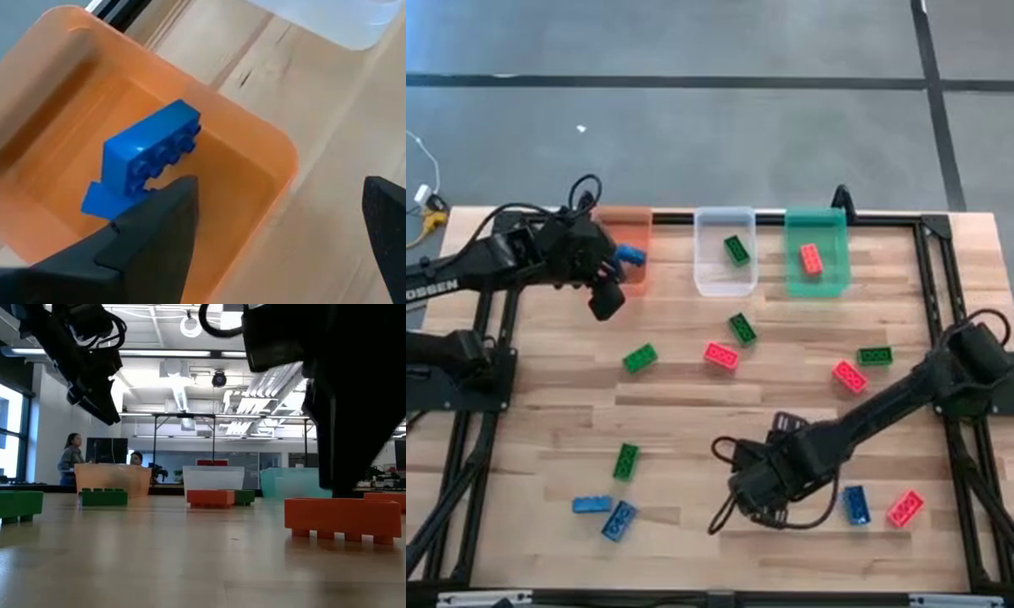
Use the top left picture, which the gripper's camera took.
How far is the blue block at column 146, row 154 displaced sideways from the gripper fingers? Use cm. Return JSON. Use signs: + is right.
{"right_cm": -7.0}
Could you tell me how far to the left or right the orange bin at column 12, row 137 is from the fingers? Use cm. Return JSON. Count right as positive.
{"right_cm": -18.0}
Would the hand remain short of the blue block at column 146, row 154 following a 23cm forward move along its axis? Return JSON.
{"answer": false}
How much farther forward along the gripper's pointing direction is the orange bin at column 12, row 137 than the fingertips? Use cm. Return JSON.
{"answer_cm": 15.2}
